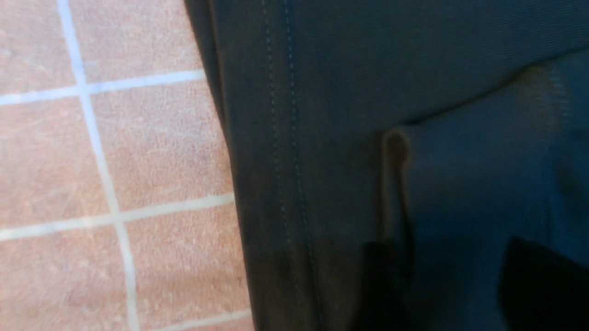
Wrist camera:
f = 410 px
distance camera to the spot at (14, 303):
13 cm
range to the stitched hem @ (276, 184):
13 cm
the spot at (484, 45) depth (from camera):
13 cm
